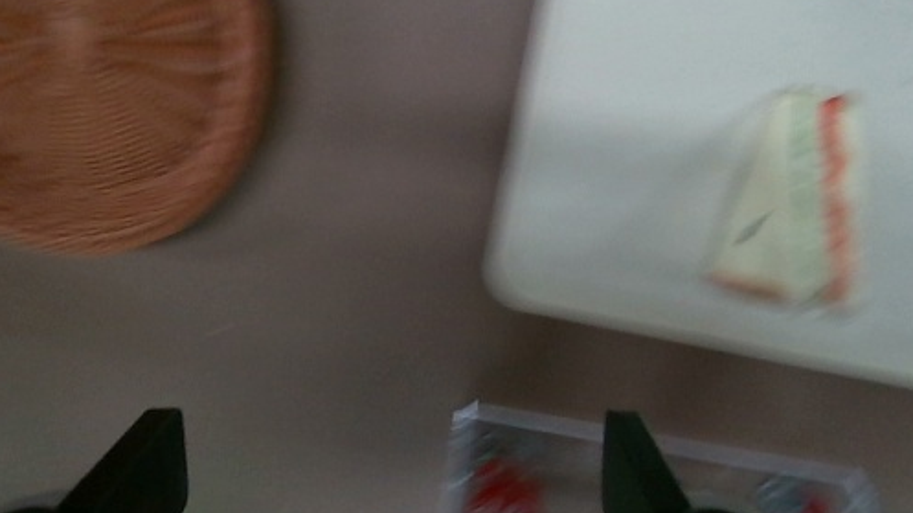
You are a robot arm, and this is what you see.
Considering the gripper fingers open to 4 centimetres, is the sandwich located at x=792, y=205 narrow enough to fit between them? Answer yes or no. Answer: No
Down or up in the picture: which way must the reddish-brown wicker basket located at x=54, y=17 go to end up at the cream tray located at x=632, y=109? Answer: Down
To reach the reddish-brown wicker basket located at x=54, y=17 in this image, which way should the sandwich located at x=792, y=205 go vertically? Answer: Up
